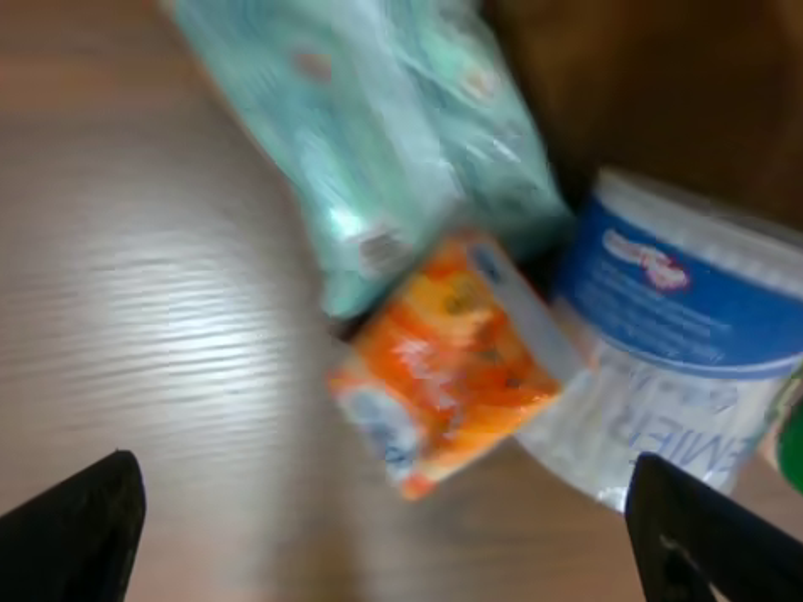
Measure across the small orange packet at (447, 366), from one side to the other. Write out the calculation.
Physical span: about 5.3 cm
Opposite edges: (393, 295), (503, 439)
Span in the image = sqrt((503 - 393)^2 + (439 - 295)^2) = 181 px
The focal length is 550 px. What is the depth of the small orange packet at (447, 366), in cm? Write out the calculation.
Distance = focal length * physical span / span in the image = 550 * 5.3 / 181 = 16.1 cm
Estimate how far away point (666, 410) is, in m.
0.15
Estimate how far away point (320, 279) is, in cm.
19.2
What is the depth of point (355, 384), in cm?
18.0
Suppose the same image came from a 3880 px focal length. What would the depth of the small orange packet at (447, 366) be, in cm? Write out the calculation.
Distance = focal length * physical span / span in the image = 3880 * 5.3 / 181 = 113.6 cm
